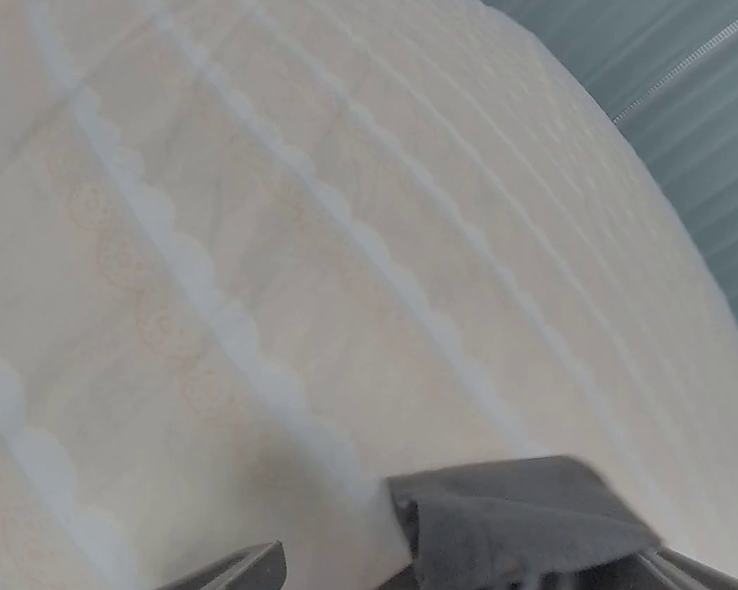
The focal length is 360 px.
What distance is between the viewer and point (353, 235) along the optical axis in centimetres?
17.8

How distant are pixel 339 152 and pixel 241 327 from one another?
120mm

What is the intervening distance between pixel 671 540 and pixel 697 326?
1.302 ft

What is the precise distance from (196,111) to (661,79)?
1.380m

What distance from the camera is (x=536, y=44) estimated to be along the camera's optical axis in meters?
0.817

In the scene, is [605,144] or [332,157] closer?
[332,157]

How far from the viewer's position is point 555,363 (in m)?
0.200

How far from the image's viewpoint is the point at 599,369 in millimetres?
220

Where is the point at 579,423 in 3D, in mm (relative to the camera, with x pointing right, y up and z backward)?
(125, -74, -184)

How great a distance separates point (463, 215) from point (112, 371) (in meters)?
0.200

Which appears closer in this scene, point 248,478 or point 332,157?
point 248,478

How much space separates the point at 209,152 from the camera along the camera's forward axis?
0.168m

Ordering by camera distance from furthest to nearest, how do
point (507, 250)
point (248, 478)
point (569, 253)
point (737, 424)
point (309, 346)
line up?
point (737, 424) > point (569, 253) > point (507, 250) > point (309, 346) > point (248, 478)

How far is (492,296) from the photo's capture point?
7.95 inches

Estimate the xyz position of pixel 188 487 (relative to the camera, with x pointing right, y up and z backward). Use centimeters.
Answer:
(-5.9, -5.7, -10.1)

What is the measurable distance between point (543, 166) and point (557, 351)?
0.229 meters

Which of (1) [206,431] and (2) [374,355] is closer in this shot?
(1) [206,431]

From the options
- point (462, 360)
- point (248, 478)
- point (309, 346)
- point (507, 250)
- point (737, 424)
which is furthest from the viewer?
point (737, 424)

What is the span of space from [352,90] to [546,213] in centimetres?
18.3

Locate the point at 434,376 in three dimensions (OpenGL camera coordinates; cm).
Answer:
(2.9, -3.6, -15.7)

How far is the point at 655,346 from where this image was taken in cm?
29.0

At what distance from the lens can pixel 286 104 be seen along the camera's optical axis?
0.688 ft

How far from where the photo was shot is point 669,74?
2.819ft
